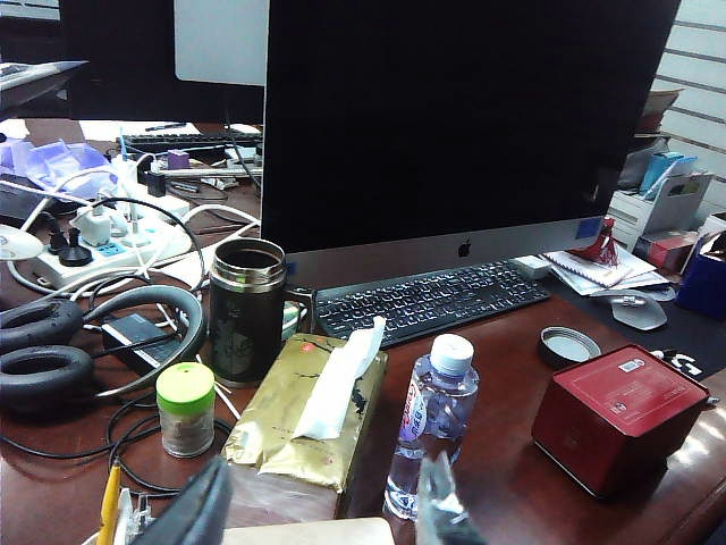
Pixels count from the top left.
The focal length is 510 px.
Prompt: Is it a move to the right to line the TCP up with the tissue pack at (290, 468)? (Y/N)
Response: N.

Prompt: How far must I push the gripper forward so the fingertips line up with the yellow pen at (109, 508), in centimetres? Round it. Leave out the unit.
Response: 13

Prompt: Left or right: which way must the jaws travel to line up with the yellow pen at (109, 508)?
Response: left

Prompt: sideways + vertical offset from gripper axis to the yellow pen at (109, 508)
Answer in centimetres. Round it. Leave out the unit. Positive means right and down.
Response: (-15, 20)

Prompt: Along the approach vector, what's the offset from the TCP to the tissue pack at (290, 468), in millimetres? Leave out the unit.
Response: 199

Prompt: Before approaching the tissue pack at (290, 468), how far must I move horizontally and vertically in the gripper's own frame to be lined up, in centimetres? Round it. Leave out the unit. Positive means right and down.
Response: (-6, 26)

